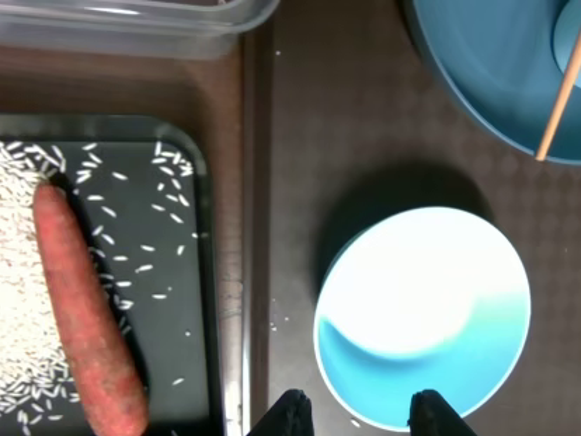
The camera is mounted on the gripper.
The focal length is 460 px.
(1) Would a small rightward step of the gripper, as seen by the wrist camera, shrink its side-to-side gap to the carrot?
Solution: no
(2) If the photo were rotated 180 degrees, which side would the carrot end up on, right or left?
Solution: right
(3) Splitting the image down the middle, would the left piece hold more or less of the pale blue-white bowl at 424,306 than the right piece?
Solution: less
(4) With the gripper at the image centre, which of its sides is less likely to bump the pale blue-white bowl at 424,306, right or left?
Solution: left
